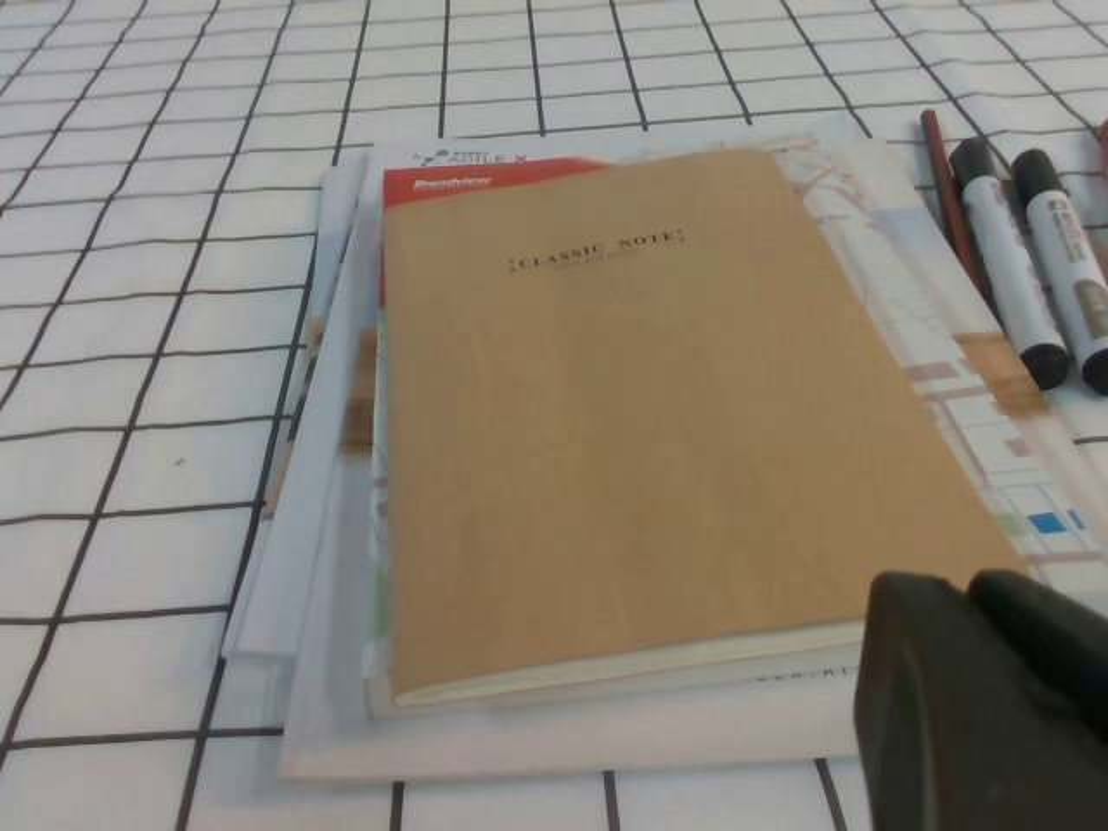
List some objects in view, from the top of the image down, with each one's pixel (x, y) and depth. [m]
red and white booklet: [416, 184], 0.400 m
dark red pencil: [951, 210], 0.403 m
brown notebook: [646, 418], 0.278 m
white paper sheet: [270, 624], 0.265 m
white paper sheet: [329, 734], 0.241 m

